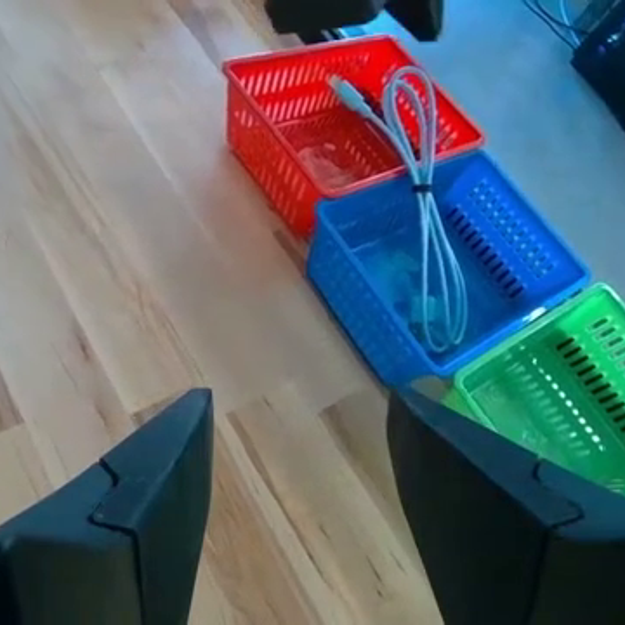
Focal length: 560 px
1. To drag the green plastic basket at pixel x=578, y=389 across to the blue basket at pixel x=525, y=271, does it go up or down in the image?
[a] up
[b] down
a
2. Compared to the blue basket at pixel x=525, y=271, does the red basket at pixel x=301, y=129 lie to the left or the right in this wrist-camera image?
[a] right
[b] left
b
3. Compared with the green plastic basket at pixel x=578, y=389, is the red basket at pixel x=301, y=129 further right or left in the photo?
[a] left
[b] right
a
